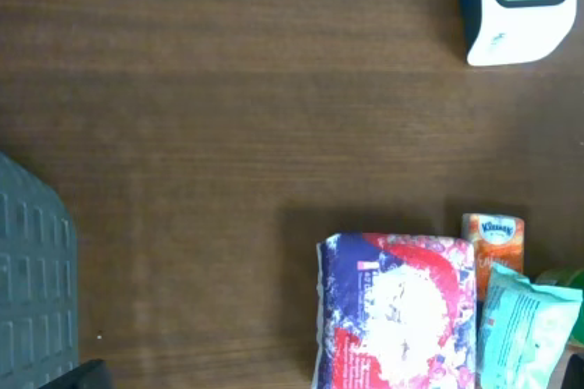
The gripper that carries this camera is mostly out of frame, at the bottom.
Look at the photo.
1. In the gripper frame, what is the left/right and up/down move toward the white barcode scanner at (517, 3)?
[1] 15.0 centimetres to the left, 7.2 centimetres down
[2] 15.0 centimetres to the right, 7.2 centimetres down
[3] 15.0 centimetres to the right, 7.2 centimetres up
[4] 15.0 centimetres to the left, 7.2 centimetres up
3
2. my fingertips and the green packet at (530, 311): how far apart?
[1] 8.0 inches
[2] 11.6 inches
2
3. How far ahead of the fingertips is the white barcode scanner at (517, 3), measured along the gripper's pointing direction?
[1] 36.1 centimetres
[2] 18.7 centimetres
1
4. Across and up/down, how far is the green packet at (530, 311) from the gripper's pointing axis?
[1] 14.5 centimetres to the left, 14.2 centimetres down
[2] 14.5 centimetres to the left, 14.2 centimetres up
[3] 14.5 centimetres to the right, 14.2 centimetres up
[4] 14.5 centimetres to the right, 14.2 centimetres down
4
